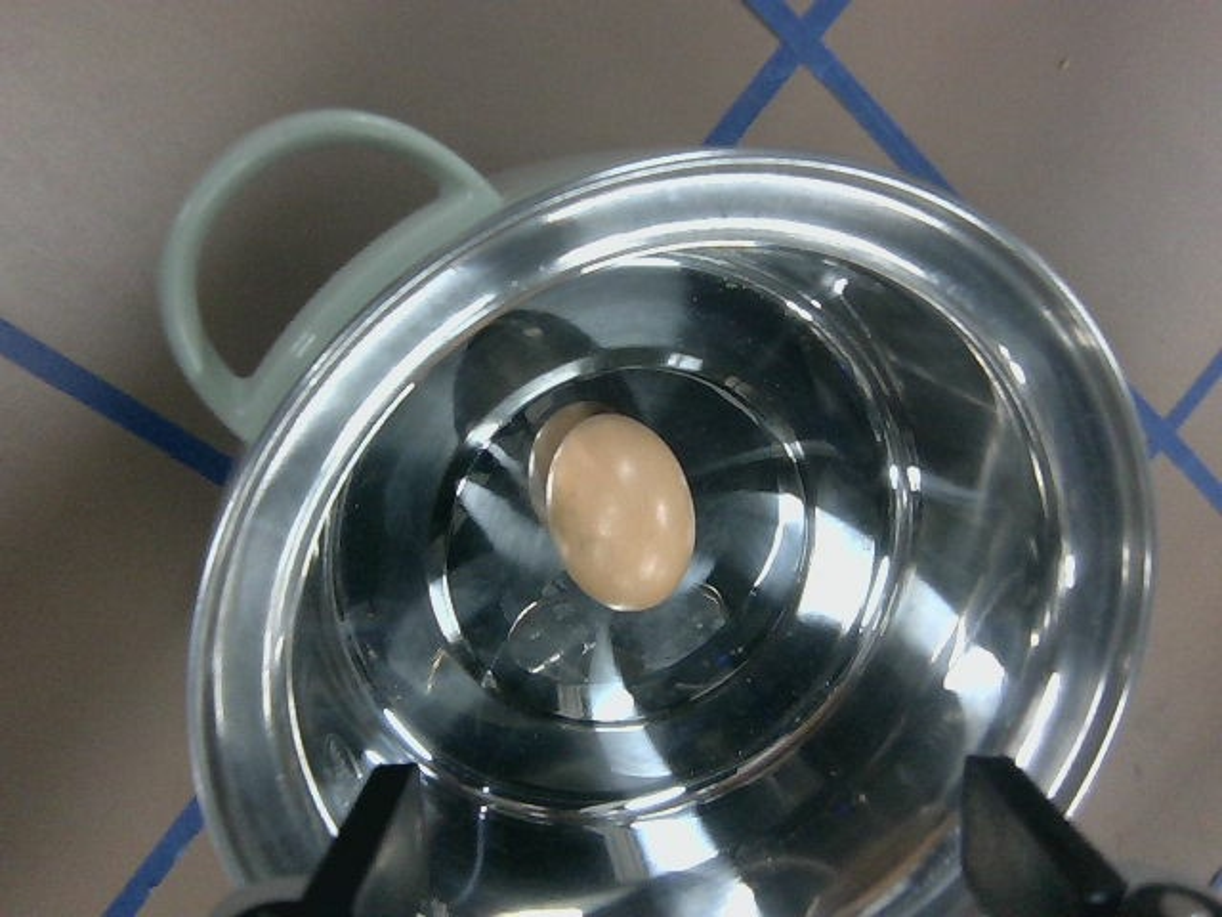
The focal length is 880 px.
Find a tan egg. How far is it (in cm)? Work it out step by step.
Location: (621, 514)
Edges: (580, 421), (660, 601)
Size in pixels = √((660 − 580)² + (601 − 421)²) = 197 px
Real size ≈ 5.6 cm
Distance = focal length × real size / size in pixels = 880 × 5.6 / 197 = 25.0 cm
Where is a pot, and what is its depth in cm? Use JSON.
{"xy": [888, 405], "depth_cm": 28.2}
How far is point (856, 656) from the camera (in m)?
0.304
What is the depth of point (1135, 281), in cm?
36.6
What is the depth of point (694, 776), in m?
0.306
